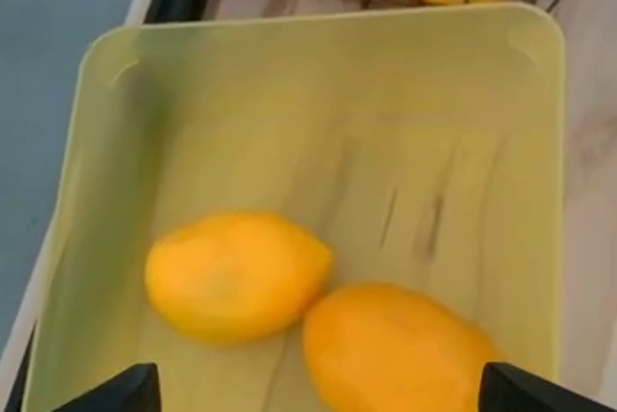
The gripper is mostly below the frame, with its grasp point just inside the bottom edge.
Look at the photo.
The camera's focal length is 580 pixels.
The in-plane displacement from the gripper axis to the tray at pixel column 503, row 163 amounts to 94 millimetres right and 22 millimetres up.
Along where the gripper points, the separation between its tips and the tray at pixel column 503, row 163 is 164 millimetres.
